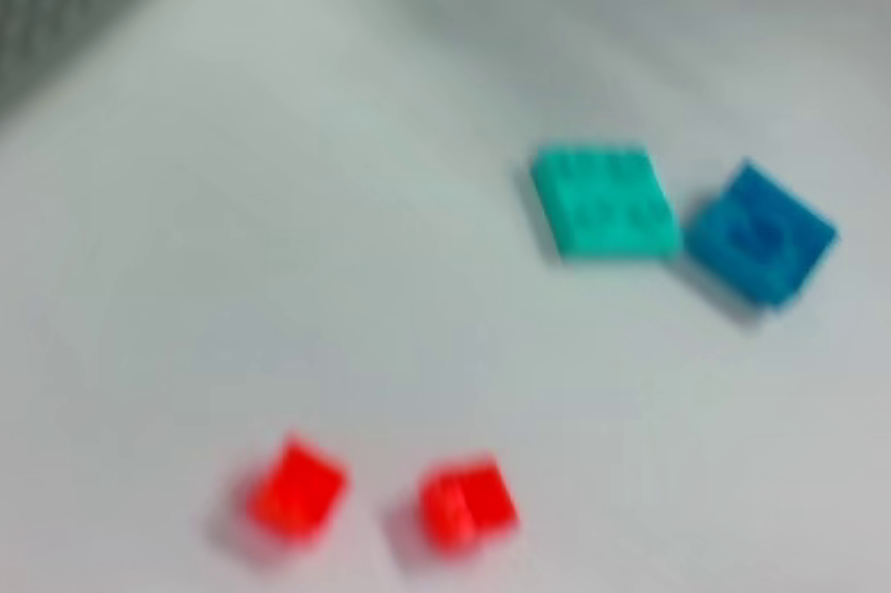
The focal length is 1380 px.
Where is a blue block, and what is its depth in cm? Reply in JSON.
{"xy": [757, 236], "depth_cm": 36.6}
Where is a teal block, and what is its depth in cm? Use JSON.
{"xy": [600, 192], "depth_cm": 35.7}
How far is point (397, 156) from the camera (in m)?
0.357
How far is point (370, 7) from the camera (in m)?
0.386
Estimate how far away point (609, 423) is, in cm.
32.8
